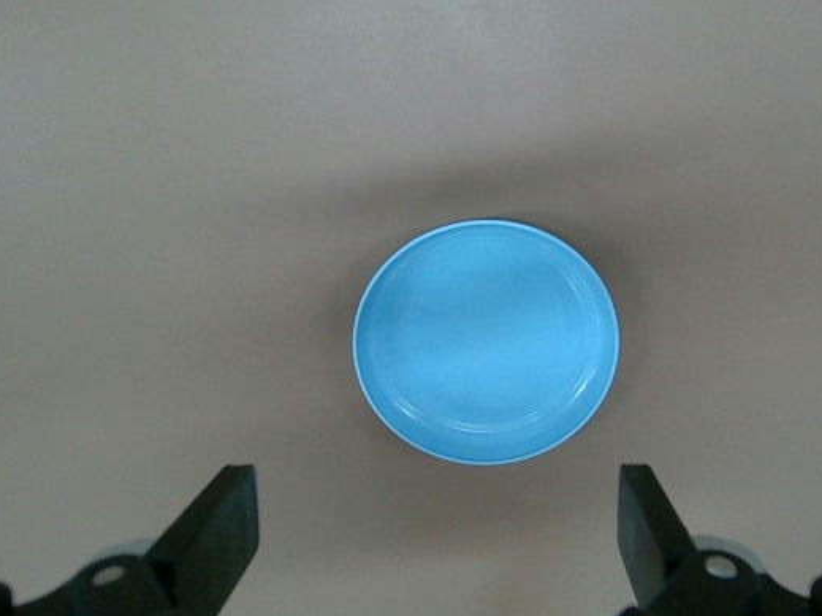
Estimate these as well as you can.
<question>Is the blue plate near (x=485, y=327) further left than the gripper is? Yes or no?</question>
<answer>No</answer>
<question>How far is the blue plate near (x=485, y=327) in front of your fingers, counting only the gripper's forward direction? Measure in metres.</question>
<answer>Approx. 0.306 m.</answer>
